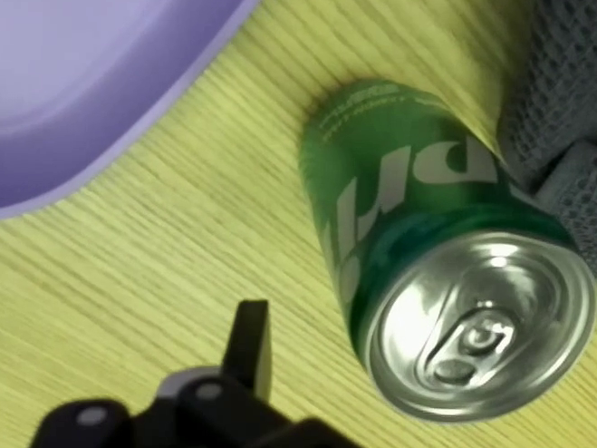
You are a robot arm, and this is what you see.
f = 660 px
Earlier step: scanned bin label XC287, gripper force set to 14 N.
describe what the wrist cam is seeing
A green soda can on a yellowish wood-grain surface, with part of a purple tray-like object at top left, dark grey mesh fabric at right and black gripper parts at the bottom.
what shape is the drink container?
cylindrical
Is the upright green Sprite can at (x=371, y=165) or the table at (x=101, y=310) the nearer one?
the upright green Sprite can
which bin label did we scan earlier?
The bin label scanned earlier was XC287.
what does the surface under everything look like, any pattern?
It has a streaky wood-grain pattern of thin, roughly parallel lines.
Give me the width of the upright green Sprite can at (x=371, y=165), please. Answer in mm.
~51 mm
